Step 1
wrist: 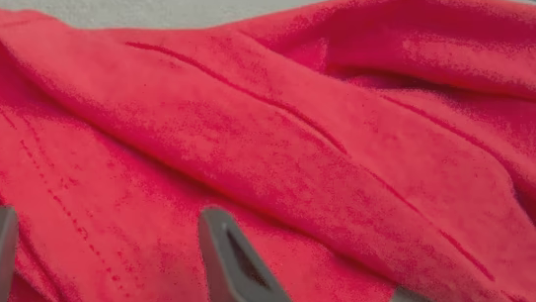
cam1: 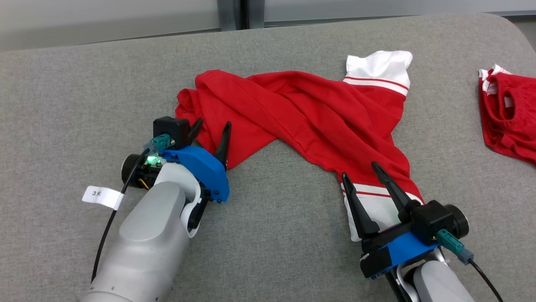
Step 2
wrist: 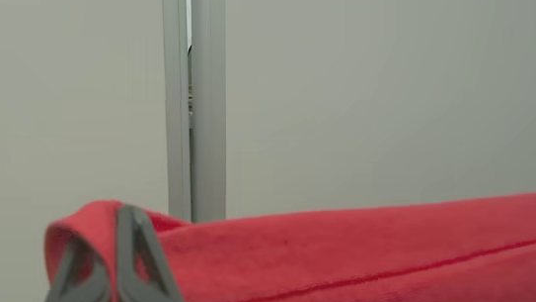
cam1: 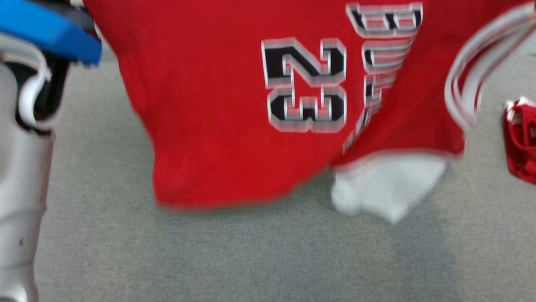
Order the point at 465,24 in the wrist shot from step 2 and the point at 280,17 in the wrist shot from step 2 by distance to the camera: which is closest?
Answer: the point at 280,17 in the wrist shot from step 2
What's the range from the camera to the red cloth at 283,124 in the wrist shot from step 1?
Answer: 5.7 inches
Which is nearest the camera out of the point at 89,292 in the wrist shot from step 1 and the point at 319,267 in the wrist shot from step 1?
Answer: the point at 89,292 in the wrist shot from step 1
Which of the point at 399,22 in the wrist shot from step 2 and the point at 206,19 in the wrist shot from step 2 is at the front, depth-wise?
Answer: the point at 206,19 in the wrist shot from step 2
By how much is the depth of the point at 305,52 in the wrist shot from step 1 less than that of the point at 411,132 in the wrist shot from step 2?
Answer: 21.0 inches
